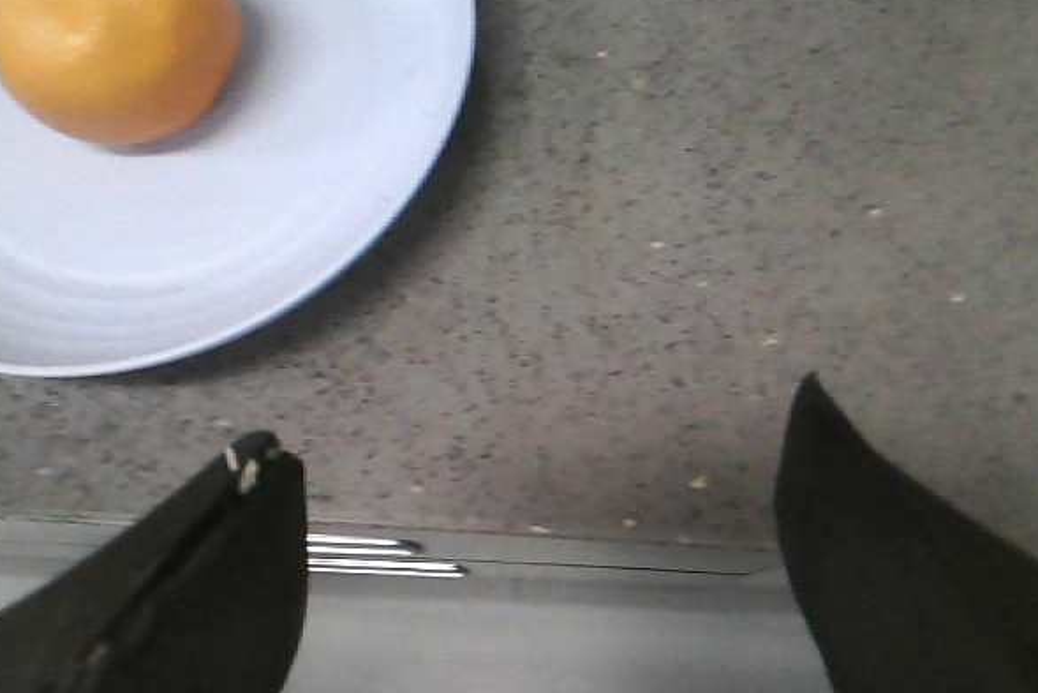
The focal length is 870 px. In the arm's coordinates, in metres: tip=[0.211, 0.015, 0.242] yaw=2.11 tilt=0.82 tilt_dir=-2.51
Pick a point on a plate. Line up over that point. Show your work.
Plate: at (110, 261)
Where the gripper would land: (586, 582)
Error right in the image ~ -0.147 m
Error up in the image ~ 0.099 m
Image right, in the arm's axes = (cos(yaw), sin(yaw)) = (cos(2.11), sin(2.11)) = (-0.513, 0.858)
Image up, in the arm's axes = (-sin(yaw), cos(yaw)) = (-0.858, -0.513)
Move = error right * image right + error up * image up = -0.147 * (-0.513, 0.858) + 0.099 * (-0.858, -0.513) = (-0.010, -0.177) m
Goal = tip + move = (0.211, 0.015) + (-0.010, -0.177) = (0.201, -0.162) m
Length of the move = sqrt((-0.010)**2 + (-0.177)**2) = 0.177 m
Lined up before moving (within 0.02 m)? 0.177 >= 0.02, so no
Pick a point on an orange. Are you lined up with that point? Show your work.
Orange: at (110, 23)
Where the gripper would land: (586, 582)
Error right in the image ~ -0.125 m
Error up in the image ~ 0.144 m
Image right, in the arm's axes = (cos(yaw), sin(yaw)) = (cos(2.11), sin(2.11)) = (-0.513, 0.858)
Image up, in the arm's axes = (-sin(yaw), cos(yaw)) = (-0.858, -0.513)
Move = error right * image right + error up * image up = -0.125 * (-0.513, 0.858) + 0.144 * (-0.858, -0.513) = (-0.059, -0.181) m
Goal = tip + move = (0.211, 0.015) + (-0.059, -0.181) = (0.152, -0.166) m
Length of the move = sqrt((-0.059)**2 + (-0.181)**2) = 0.190 m
Lined up (within 0.02 m)? 0.190 >= 0.02, so no
